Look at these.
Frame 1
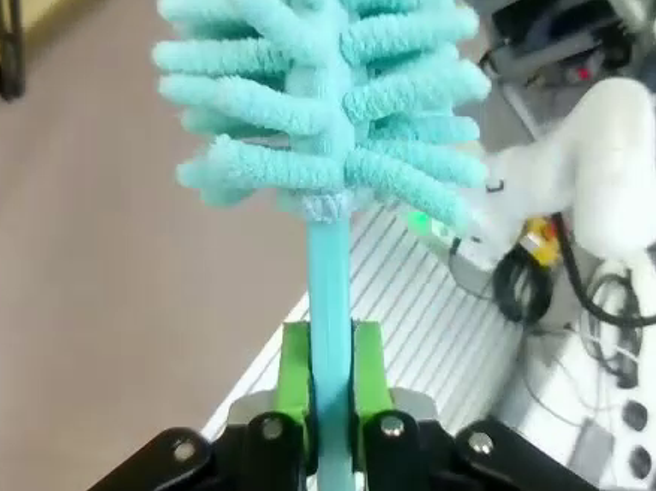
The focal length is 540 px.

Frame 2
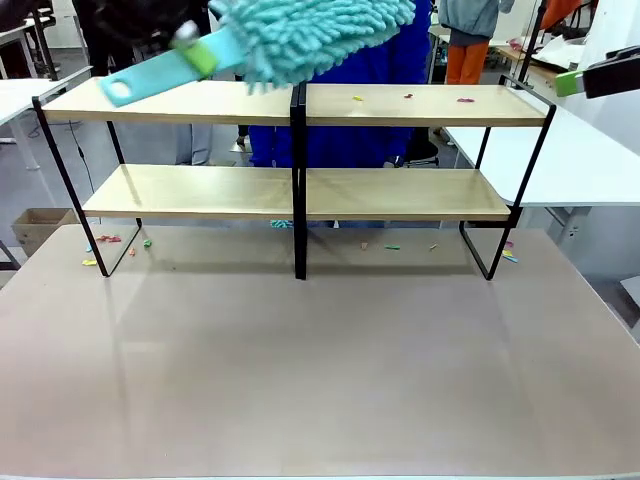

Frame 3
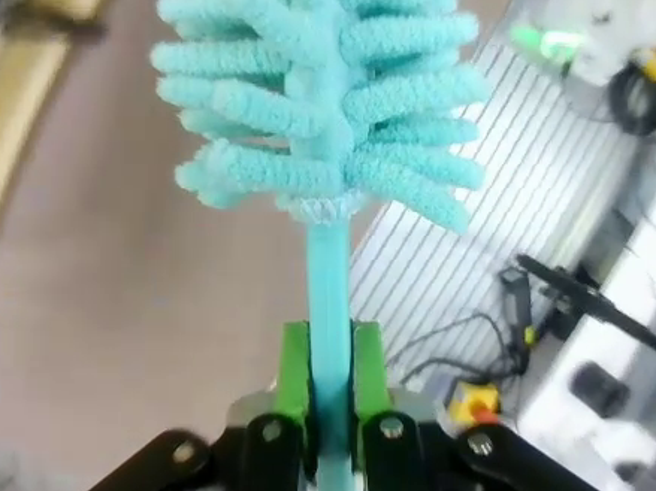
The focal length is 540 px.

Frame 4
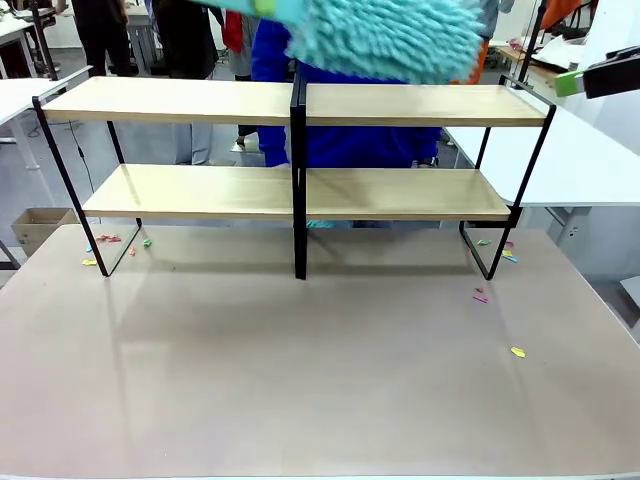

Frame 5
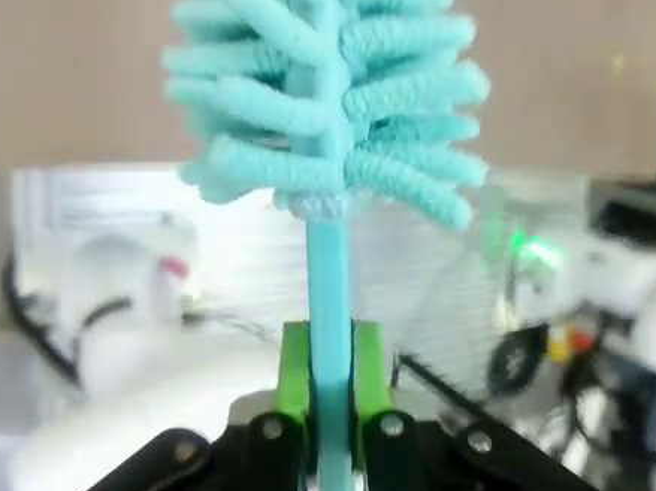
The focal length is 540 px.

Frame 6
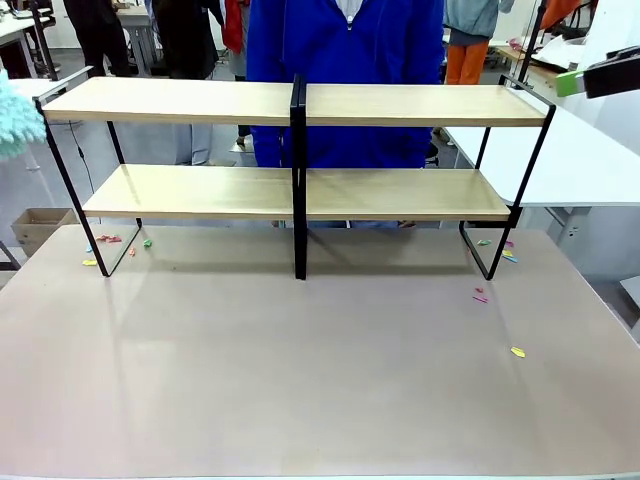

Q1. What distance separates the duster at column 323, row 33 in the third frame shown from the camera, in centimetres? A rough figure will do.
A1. roughly 9 centimeters

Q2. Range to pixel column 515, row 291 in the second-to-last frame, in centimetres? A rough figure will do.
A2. roughly 102 centimeters

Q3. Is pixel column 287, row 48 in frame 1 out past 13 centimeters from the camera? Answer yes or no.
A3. no

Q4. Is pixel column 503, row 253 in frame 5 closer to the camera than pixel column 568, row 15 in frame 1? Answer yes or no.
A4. yes

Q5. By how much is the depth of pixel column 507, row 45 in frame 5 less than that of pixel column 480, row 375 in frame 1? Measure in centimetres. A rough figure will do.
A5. 29 centimeters

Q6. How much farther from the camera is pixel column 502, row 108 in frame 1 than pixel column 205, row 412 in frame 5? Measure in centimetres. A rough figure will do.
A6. 174 centimeters

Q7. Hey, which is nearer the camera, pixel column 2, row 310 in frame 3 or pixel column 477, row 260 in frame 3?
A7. pixel column 2, row 310 in frame 3

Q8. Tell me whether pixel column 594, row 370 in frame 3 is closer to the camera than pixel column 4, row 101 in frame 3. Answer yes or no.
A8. no

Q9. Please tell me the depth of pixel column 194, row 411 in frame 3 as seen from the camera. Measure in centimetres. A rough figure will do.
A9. roughly 73 centimeters

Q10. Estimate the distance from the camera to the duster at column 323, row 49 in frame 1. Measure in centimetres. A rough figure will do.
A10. roughly 10 centimeters

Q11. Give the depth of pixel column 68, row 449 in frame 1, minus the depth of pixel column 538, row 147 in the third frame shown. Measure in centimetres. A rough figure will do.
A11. -38 centimeters

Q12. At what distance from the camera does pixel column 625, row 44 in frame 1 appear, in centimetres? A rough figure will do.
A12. roughly 152 centimeters

